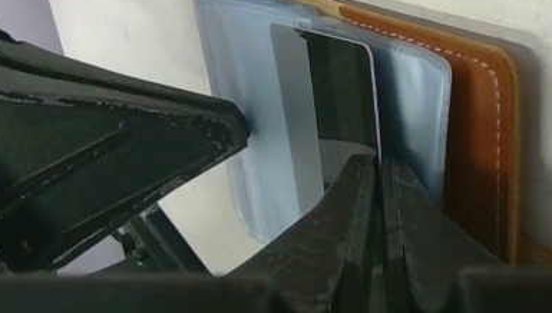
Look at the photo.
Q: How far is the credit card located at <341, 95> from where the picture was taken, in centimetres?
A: 15.6 cm
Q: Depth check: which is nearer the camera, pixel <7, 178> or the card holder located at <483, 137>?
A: The card holder located at <483, 137>
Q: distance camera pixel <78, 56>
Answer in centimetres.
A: 59.9 cm
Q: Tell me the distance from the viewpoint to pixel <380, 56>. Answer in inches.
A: 5.4 in
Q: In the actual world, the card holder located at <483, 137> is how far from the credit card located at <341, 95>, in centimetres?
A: 4.5 cm
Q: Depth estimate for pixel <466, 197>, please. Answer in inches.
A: 5.2 in
